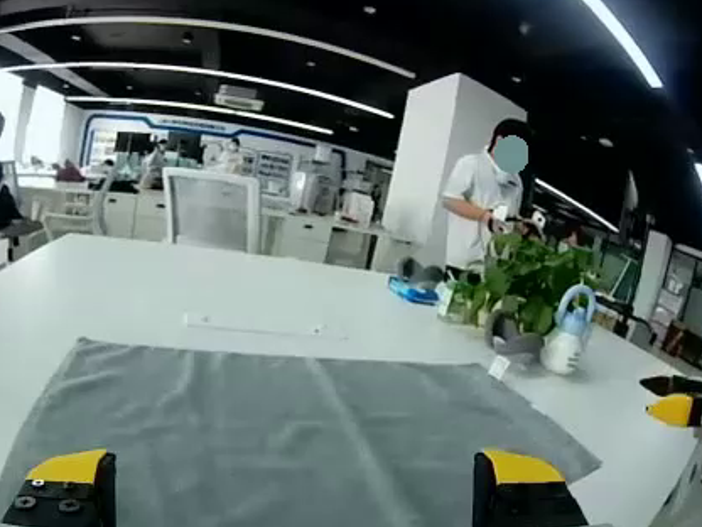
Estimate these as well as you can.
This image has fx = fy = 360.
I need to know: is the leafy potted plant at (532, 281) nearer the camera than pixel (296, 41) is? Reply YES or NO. YES.
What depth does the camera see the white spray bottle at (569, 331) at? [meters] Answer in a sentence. I'd estimate 0.705 metres.
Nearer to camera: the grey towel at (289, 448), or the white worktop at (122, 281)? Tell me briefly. Looks like the grey towel.
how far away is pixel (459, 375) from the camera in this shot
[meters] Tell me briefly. Roughly 0.600 metres from the viewpoint.
